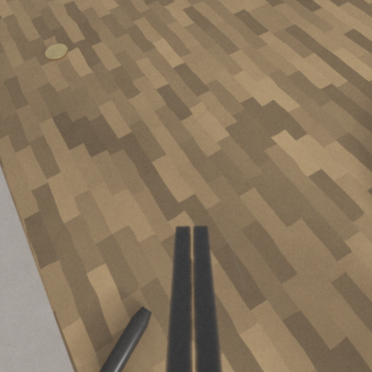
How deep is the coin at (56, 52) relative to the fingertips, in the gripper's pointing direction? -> The approach-axis offset between the TCP and the coin at (56, 52) is 23.3 cm.
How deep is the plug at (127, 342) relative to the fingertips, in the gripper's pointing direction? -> The approach-axis offset between the TCP and the plug at (127, 342) is 4.1 cm.
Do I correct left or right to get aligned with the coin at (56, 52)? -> To center on the coin at (56, 52), the arm must translate left.
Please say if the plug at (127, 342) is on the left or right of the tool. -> The lateral correction needed for the plug at (127, 342) is to the left.
